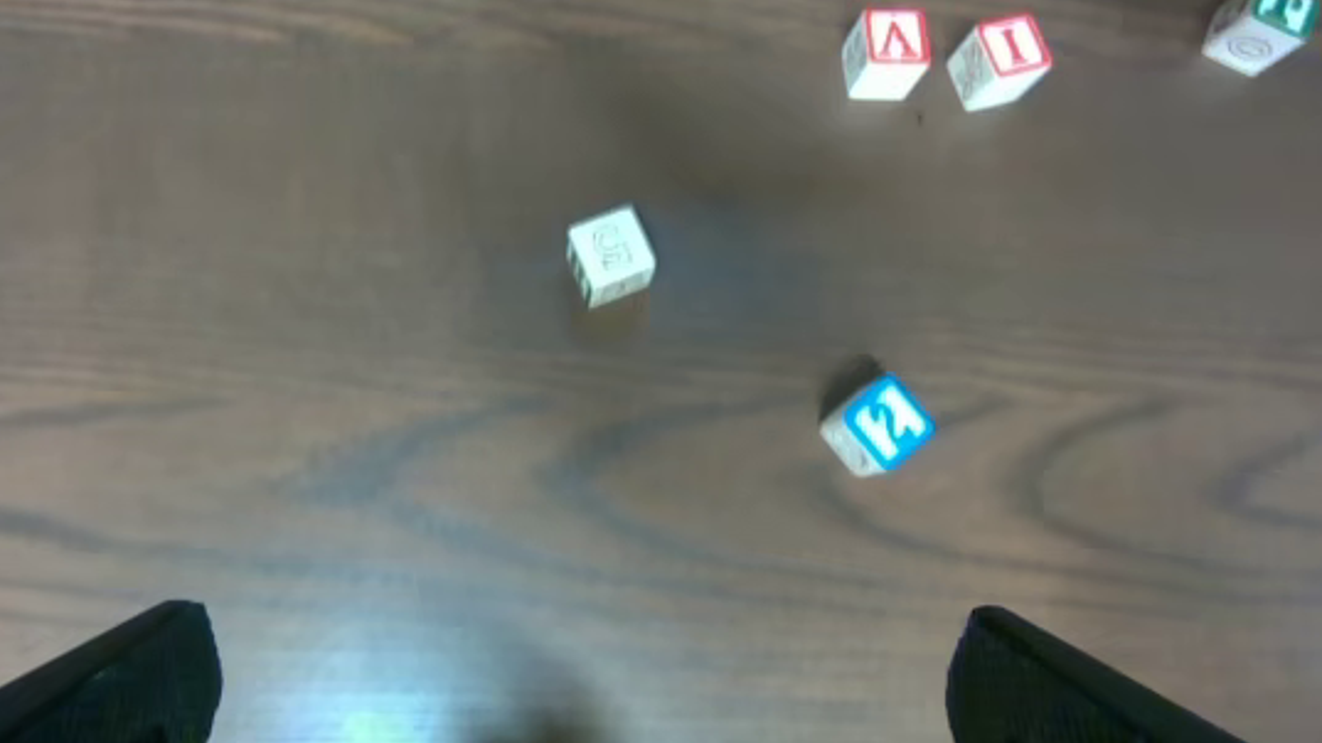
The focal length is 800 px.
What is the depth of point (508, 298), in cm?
36.9
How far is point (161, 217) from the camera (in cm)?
37.1
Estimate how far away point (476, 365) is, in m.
0.362
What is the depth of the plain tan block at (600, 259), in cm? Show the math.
True size ≈ 3.6 cm
Edges: (571, 271), (649, 242)
Apparent size = √((649 − 571)² + (271 − 242)²) = 83 px
Distance = focal length × true size / apparent size = 800 × 3.6 / 83 = 34.7 cm
